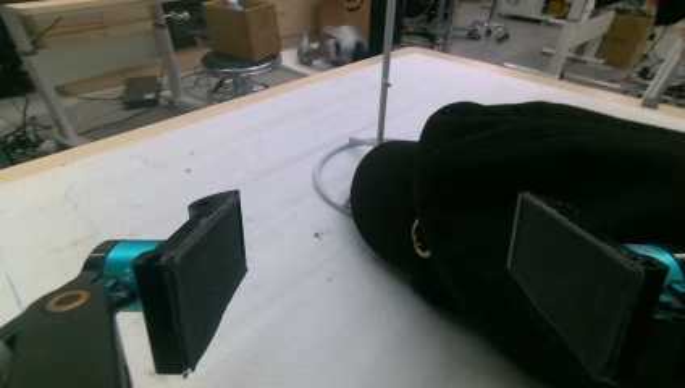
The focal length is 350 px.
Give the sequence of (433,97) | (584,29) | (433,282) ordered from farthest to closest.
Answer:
(584,29) > (433,97) > (433,282)

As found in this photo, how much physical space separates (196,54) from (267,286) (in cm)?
268.6

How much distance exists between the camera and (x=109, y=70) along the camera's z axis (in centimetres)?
162.3

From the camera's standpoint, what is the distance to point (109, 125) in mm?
1764

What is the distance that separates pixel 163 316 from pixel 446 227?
14.4cm

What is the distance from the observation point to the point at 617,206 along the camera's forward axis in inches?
5.95

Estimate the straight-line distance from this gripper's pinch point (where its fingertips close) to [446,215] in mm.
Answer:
81

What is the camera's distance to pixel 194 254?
0.07 metres

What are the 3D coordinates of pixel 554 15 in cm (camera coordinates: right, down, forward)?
(257.3, -216.7, 421.5)

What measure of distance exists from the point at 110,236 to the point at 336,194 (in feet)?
0.59

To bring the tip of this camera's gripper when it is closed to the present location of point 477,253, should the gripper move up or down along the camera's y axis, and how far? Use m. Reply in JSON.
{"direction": "down", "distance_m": 0.021}

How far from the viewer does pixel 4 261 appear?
0.24 m

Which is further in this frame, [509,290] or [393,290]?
[393,290]

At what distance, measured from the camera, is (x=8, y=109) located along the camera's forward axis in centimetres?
175.0

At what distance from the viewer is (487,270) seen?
16.4 centimetres

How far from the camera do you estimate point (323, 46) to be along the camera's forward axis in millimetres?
2473

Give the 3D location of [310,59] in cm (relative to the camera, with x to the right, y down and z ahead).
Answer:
(-23.1, -98.4, 255.2)

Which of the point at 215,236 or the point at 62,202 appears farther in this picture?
the point at 62,202

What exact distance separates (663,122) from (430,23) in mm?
3364

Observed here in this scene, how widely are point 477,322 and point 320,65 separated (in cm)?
255.6

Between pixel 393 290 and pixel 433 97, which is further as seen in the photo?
pixel 433 97

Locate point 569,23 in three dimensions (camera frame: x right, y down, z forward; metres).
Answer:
(1.637, -1.232, 2.510)

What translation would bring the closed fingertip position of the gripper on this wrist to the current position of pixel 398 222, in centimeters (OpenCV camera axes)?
(2.6, 1.0, 10.9)

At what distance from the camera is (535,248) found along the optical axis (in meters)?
0.09

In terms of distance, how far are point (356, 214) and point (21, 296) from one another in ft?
0.72

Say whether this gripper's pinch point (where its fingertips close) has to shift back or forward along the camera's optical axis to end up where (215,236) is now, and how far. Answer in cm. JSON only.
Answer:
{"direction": "back", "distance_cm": 3.5}

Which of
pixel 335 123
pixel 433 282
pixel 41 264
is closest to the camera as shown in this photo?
pixel 433 282
